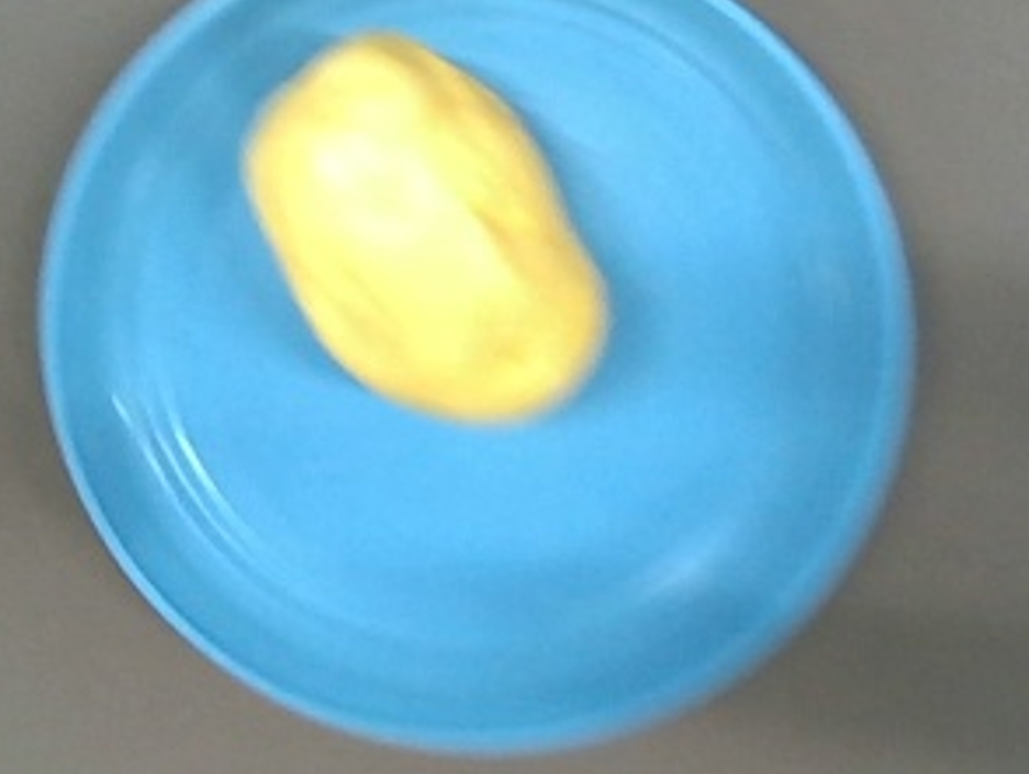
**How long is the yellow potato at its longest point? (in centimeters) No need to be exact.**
9 cm

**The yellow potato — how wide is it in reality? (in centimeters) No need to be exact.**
6 cm

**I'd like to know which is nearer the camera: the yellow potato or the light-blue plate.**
The yellow potato

